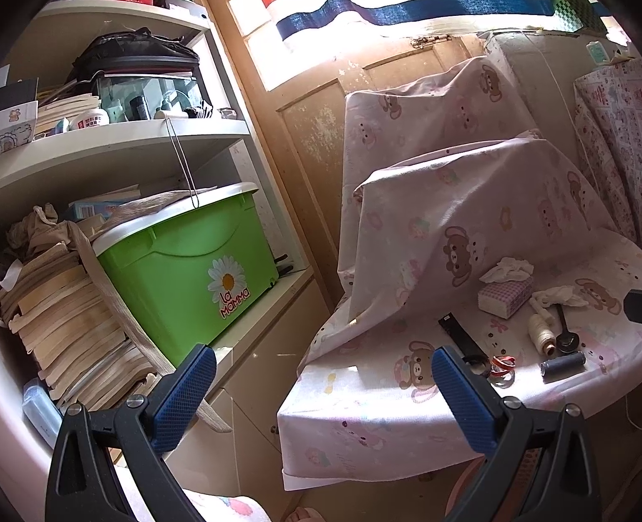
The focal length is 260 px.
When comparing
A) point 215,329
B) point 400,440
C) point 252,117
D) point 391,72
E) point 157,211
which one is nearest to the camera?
point 400,440

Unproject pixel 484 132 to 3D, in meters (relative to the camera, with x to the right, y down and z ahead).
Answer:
(0.337, -0.272, 0.404)

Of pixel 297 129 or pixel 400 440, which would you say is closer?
pixel 400 440

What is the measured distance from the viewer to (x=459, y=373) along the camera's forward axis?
0.258 feet

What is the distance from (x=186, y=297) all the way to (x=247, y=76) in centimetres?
76.8

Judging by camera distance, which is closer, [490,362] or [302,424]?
[490,362]

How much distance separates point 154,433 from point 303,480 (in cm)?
27.6

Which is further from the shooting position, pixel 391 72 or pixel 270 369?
pixel 391 72

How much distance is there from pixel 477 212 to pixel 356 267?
0.572ft

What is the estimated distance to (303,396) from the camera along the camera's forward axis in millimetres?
271

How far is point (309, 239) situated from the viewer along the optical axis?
86.8cm

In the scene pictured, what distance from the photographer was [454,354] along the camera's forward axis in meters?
0.090

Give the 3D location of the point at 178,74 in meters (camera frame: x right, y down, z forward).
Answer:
(-0.409, -0.543, 0.506)

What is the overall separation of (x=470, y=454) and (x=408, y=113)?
563 mm

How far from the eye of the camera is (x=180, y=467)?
241 mm

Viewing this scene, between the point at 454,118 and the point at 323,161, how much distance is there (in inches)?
16.95

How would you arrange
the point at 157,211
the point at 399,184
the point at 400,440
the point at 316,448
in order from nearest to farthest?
the point at 400,440 → the point at 316,448 → the point at 399,184 → the point at 157,211

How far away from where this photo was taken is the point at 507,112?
35.5 centimetres

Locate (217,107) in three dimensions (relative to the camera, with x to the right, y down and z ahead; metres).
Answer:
(-0.305, -0.460, 0.620)

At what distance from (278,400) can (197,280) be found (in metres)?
0.298

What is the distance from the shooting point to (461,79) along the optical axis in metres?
0.376

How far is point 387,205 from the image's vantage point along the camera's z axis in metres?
0.313

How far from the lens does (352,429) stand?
0.213 meters
